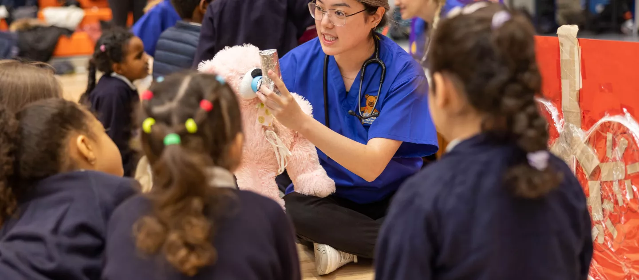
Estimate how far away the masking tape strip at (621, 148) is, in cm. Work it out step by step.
Edge pixels: (626, 139), (618, 158)
Actual size ≈ 5.2 cm
Size in the image = √((626 - 618)² + (158 - 139)²) = 21 px
Focal length ≈ 600 px
Depth = focal length × actual size / size in the image = 600 × 5.2 / 21 = 148.6 cm
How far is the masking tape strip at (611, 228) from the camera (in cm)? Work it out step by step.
Edge pixels: (606, 220), (616, 237)
Actual size ≈ 5.4 cm
Size in the image = √((616 - 606)² + (237 - 220)²) = 20 px
Depth = focal length × actual size / size in the image = 600 × 5.4 / 20 = 162.0 cm
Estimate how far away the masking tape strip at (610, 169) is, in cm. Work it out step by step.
Edge pixels: (600, 171), (625, 171)
Actual size ≈ 6.4 cm
Size in the image = 625 - 600 = 25 px
Depth = focal length × actual size / size in the image = 600 × 6.4 / 25 = 153.6 cm
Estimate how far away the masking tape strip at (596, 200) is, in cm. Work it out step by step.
Edge pixels: (592, 180), (596, 220)
Actual size ≈ 11.0 cm
Size in the image = √((596 - 592)² + (220 - 180)²) = 40 px
Depth = focal length × actual size / size in the image = 600 × 11.0 / 40 = 165.0 cm
